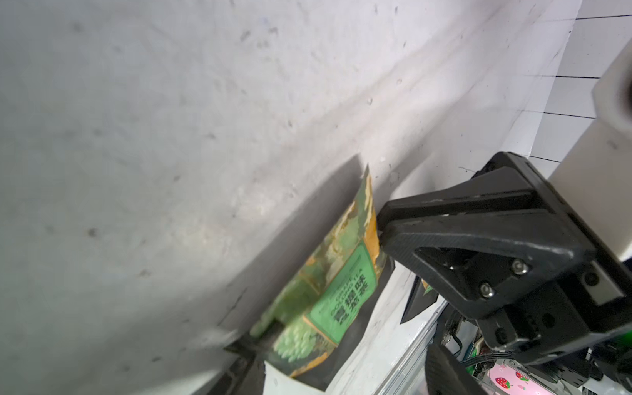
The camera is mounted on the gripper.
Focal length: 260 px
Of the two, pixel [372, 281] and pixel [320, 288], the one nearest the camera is pixel [320, 288].
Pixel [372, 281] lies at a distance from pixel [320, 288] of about 37 mm.
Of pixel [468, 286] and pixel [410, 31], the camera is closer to pixel [410, 31].
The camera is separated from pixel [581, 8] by 393 mm.
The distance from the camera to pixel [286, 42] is 64 mm.
